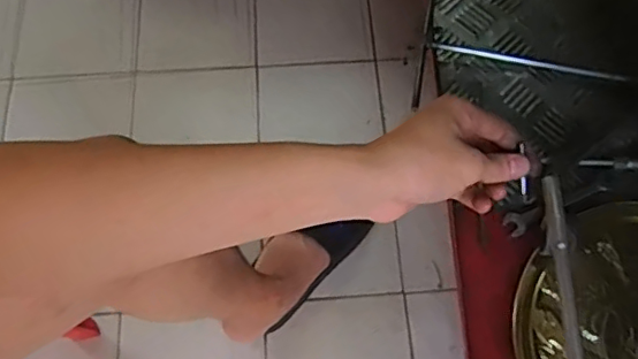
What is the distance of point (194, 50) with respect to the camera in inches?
42.78

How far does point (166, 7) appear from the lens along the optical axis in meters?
1.127

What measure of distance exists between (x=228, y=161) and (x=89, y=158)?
7.5cm

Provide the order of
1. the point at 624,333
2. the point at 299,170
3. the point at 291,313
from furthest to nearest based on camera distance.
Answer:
1. the point at 291,313
2. the point at 624,333
3. the point at 299,170

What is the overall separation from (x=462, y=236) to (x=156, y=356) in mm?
475

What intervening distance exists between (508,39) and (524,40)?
0.018 metres

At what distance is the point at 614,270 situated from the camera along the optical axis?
586 millimetres

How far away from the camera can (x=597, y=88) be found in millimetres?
678

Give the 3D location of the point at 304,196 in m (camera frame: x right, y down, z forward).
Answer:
(-0.008, 0.010, 0.376)

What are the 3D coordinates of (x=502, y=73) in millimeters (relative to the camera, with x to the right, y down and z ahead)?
(195, -113, 675)

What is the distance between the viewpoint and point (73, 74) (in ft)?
3.488

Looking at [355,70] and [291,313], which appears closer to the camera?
[291,313]

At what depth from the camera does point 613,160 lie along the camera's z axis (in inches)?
24.83

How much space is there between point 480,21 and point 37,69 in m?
0.734

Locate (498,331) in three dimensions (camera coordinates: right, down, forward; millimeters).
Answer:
(162, 138, 578)

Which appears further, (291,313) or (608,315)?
(291,313)

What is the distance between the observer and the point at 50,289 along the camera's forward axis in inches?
14.53

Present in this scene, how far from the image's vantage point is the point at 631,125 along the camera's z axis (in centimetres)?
66.0

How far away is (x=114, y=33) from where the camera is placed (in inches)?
43.29

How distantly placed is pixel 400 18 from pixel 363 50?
0.309 ft

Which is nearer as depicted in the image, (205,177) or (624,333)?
(205,177)

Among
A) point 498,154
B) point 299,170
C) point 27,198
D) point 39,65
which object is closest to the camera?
point 27,198

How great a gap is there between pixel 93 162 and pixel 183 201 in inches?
2.04
